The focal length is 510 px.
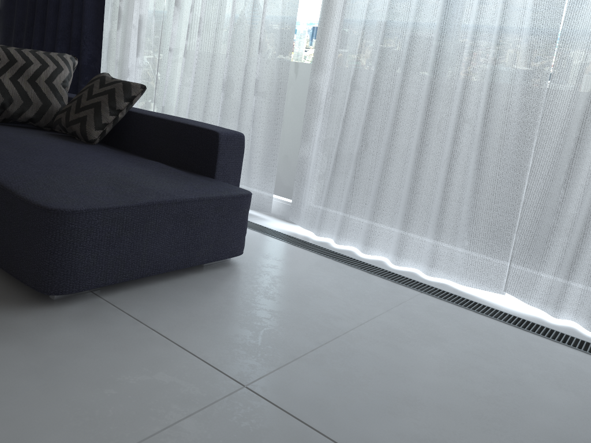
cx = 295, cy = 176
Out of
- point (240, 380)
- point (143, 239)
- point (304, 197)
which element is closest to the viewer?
point (240, 380)

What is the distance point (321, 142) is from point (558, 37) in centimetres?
113

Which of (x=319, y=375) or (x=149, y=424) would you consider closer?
(x=149, y=424)

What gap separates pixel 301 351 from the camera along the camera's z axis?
1.42 meters

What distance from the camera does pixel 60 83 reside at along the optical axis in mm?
2759

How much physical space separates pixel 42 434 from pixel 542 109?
6.20 feet

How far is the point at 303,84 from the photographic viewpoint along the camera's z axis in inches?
111

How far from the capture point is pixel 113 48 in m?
3.72

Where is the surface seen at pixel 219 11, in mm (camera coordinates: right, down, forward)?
(-454, -979, 3028)

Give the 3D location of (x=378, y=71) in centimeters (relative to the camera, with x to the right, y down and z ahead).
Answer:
(38, -48, 233)

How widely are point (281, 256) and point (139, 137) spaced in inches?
36.4

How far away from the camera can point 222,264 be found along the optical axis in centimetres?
202

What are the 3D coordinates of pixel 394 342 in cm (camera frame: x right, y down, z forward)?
(30, 51, 156)

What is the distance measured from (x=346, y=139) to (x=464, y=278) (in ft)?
2.75

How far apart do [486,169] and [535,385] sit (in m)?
0.89

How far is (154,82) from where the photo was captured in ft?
11.2

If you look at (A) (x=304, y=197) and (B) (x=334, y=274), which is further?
(A) (x=304, y=197)

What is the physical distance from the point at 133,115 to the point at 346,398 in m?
1.80

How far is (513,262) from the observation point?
2040 millimetres

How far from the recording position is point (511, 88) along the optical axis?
80.7 inches

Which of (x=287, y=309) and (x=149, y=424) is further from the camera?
(x=287, y=309)

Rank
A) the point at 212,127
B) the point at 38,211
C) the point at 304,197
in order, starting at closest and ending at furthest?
the point at 38,211
the point at 212,127
the point at 304,197

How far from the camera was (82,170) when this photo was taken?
1811 millimetres
